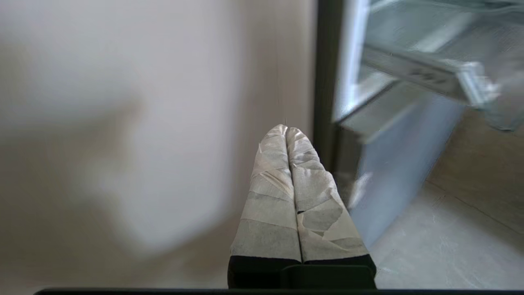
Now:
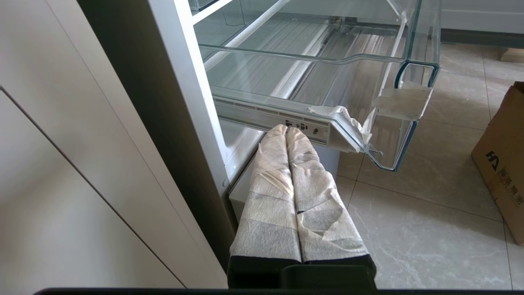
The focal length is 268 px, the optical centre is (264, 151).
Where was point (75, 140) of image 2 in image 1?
[281, 25]
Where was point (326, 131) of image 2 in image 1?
[450, 82]
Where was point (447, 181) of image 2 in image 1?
out of view
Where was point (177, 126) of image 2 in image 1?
[329, 47]
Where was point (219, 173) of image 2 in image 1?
[339, 102]
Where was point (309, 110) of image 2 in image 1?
[442, 60]
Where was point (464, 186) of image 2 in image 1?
out of view
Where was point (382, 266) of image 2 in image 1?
[448, 281]
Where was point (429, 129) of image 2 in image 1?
out of view
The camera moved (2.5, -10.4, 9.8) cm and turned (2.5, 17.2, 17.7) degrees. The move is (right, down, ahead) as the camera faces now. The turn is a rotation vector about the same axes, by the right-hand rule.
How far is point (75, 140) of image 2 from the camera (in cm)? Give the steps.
In image 1: (281, 25)
Lens distortion: small
Corrected for the turn = (281, 25) rotated by (-2.5, -17.2, -17.7) degrees = (162, 47)
Parallax in y = 47 − 140 = -93 px
Pixels from centre = 47 − 151 = -104 px
Depth = (focal length × move down − pixels from centre × move ahead) ÷ parallax = (268 × (-10.4) − (-104) × 9.8) ÷ (-93) = (-2787.2 − (-1019.2)) ÷ (-93) = -1768 ÷ (-93) = 19.0 cm
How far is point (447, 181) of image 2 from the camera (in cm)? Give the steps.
In image 1: out of view, so can't triangulate
Depth by eye ≈ 125.4 cm
